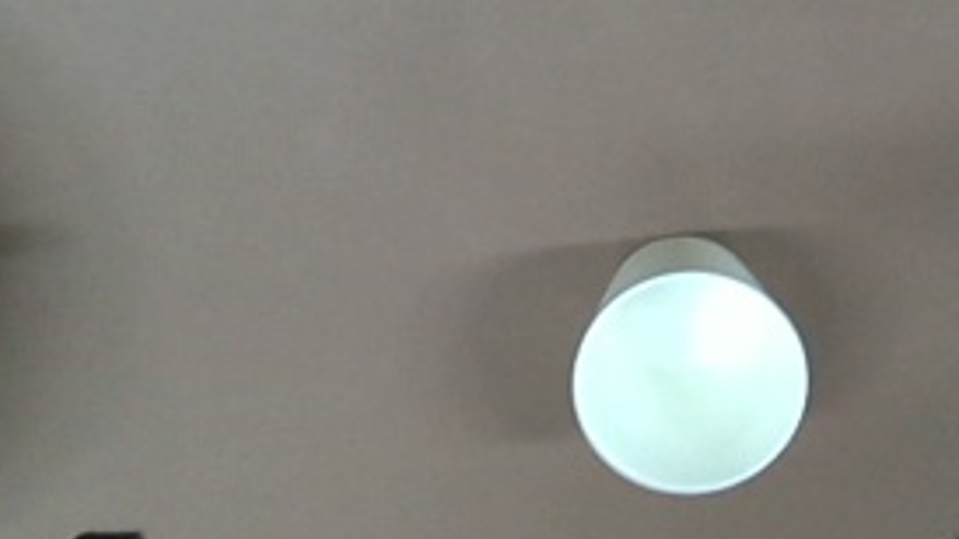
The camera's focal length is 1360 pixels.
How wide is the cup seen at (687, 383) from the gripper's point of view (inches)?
3.0 in.

